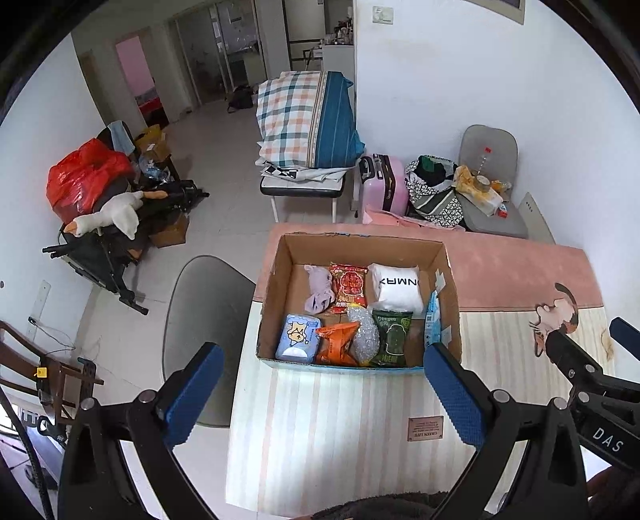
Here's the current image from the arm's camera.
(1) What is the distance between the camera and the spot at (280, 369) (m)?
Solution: It's about 0.462 metres away.
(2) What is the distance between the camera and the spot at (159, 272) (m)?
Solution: It's about 1.505 metres away.
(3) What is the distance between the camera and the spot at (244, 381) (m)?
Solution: It's about 0.450 metres away.
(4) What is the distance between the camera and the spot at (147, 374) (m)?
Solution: It's about 1.140 metres away.
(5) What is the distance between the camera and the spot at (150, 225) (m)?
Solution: It's about 1.521 metres away.
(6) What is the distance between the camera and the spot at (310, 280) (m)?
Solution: It's about 0.516 metres away.
